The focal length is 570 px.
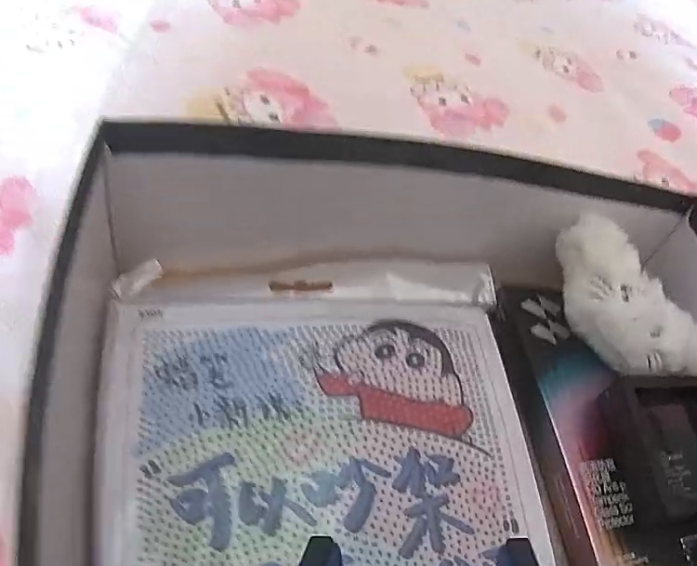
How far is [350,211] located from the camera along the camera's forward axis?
0.806ft

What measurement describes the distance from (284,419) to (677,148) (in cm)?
46.9

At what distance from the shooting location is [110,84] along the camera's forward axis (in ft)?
1.183

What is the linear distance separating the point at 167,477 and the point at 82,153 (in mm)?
219

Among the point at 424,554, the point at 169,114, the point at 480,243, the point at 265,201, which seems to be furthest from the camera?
the point at 169,114

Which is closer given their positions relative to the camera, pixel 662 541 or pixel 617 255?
pixel 662 541

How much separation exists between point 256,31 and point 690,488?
0.445 m

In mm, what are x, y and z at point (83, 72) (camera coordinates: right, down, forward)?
(-191, -160, 363)

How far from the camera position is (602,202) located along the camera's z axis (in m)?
0.268

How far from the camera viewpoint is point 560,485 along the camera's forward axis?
224 millimetres

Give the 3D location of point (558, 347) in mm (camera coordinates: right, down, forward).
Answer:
(103, 29, 267)

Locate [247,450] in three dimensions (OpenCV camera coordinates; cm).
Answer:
(-3.9, 6.1, 20.5)

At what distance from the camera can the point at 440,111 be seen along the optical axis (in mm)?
439

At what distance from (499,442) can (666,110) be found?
47.2 cm

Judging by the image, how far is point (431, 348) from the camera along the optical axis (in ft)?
0.821

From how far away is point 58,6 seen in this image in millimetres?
413

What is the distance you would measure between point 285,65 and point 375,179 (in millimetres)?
231

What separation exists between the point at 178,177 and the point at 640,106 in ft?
1.619

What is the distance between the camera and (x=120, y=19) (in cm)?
41.0

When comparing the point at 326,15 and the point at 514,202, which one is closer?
the point at 514,202

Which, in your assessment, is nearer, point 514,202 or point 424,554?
point 424,554

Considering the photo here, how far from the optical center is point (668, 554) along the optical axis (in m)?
0.205

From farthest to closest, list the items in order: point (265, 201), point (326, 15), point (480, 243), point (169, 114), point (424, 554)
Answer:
point (326, 15) > point (169, 114) > point (480, 243) > point (265, 201) > point (424, 554)
